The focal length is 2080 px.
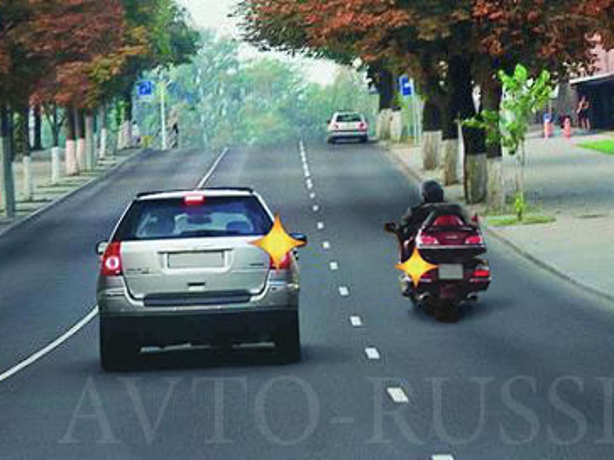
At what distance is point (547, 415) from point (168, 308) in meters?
5.33

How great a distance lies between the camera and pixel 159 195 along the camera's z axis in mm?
20176

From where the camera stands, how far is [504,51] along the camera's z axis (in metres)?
49.7

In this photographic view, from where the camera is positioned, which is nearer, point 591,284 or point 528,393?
point 528,393

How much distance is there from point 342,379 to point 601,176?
137 feet

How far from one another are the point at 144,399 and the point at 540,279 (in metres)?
16.1

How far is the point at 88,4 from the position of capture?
63.1m

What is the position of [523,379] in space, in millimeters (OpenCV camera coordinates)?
(1961, 1358, 18778)

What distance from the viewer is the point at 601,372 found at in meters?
19.3

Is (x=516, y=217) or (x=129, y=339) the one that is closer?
(x=129, y=339)

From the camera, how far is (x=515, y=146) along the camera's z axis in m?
47.1

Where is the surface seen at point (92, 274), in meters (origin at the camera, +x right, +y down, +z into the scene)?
(-3.98, 0.83, 38.91)

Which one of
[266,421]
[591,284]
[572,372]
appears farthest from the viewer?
[591,284]

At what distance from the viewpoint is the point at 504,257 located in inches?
1510

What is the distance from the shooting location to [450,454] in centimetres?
1369

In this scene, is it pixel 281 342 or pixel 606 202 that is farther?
pixel 606 202

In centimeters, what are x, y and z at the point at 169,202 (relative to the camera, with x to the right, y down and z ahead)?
(-131, -27, 2008)

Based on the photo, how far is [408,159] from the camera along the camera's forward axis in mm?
74351

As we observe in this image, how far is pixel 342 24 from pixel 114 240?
31.1m

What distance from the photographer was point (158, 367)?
70.2ft

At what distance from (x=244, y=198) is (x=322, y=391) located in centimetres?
273

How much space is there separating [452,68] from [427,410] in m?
38.1

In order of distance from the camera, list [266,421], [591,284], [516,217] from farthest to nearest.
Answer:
[516,217] > [591,284] > [266,421]
